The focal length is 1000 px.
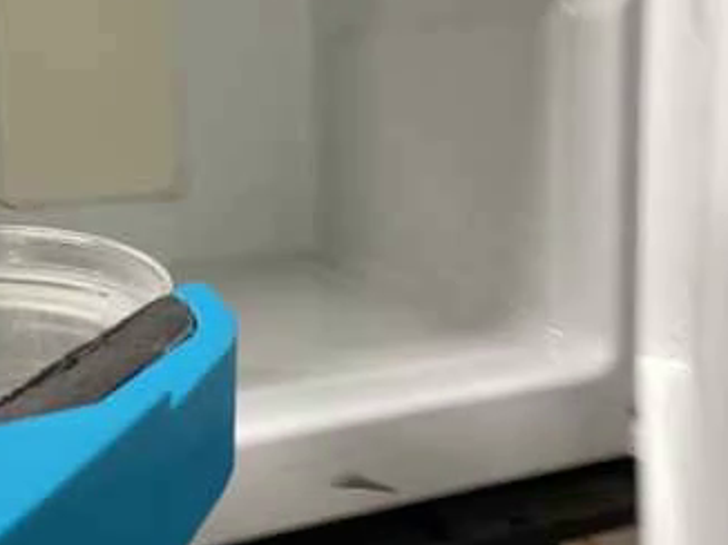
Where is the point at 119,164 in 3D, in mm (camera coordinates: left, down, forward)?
(124, -55, 504)

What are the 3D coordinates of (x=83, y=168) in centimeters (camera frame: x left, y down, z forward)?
(14.0, -5.2, 49.8)

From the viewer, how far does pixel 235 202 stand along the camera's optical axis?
533 mm

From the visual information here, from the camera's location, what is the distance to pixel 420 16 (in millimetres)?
435

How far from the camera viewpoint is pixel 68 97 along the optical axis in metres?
0.487

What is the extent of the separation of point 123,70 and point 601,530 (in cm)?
31.1

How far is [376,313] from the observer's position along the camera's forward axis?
17.12 inches

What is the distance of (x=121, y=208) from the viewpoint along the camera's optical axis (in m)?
0.510

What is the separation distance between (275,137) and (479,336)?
193 mm

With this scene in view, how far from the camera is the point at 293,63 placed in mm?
528

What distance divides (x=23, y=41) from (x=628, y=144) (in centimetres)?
29.6

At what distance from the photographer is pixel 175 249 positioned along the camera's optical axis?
0.526 meters

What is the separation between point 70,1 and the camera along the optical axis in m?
0.478

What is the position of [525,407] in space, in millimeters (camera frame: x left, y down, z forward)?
(-53, 44, 336)

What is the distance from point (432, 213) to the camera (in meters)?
0.441
